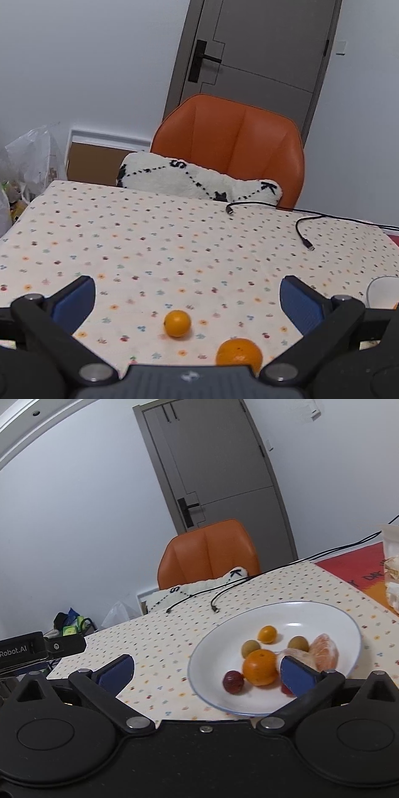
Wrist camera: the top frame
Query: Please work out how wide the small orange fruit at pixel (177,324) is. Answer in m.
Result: Approx. 0.024m.
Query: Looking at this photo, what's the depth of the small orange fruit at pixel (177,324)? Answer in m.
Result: Approx. 0.264m.
